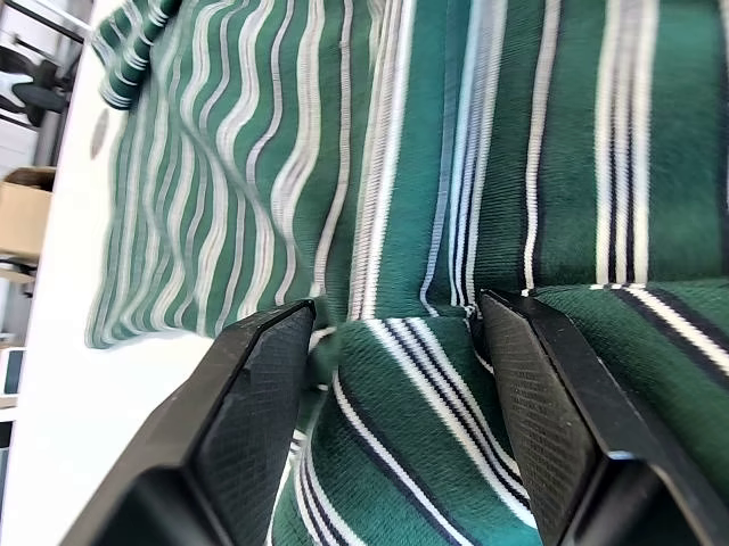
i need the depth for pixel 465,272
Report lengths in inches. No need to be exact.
About 4 inches.

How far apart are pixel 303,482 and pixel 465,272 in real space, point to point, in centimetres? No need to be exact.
About 7 centimetres.

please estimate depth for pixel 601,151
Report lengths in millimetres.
About 96 millimetres.

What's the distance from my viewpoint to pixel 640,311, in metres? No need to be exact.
About 0.07 metres.

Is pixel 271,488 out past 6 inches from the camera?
No.

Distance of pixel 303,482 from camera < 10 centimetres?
Yes.

